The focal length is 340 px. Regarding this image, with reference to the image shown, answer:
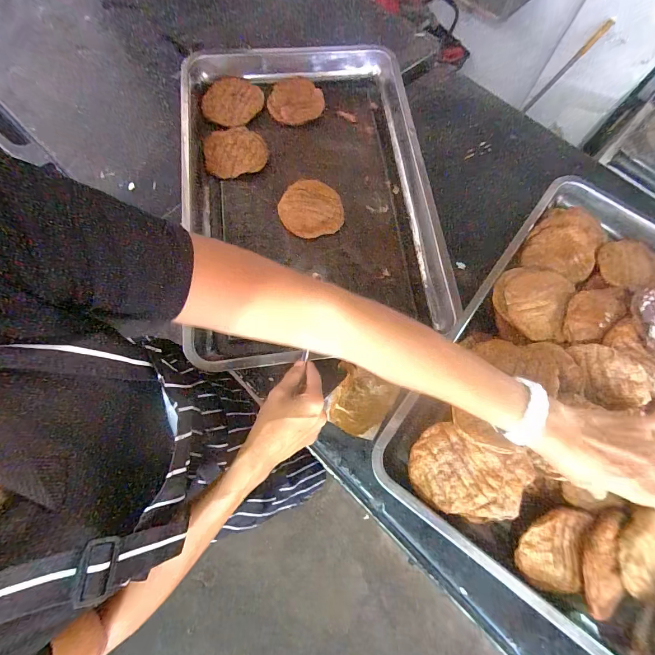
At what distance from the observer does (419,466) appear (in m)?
0.42

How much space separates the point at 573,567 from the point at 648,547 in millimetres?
78

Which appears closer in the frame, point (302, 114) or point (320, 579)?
point (302, 114)

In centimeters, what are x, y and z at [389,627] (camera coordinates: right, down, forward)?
(20.4, 99.1, 111.4)

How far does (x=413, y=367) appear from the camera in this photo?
289mm

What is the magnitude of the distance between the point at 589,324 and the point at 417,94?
0.60 m

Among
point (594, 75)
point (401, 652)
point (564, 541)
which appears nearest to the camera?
point (564, 541)

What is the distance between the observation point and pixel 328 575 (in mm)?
1149

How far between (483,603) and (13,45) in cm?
134.8

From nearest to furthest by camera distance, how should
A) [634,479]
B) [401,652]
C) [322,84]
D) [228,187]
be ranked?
[634,479] → [228,187] → [322,84] → [401,652]

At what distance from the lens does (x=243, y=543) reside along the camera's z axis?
113.8cm

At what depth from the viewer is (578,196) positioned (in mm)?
569

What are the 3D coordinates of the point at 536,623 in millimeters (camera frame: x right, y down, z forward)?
(250, 355, 404)

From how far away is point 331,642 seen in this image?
1097 millimetres

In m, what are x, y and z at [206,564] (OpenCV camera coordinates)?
(-0.395, 0.773, 1.100)

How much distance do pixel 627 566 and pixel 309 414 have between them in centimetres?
39.1

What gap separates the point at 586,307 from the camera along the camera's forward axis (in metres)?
0.46

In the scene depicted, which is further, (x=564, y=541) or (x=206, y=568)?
(x=206, y=568)

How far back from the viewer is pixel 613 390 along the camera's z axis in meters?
0.43

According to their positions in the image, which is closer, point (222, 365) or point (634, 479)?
point (634, 479)

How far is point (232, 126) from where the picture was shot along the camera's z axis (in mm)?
598

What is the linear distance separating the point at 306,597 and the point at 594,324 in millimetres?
1203

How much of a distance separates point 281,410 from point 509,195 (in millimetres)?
605
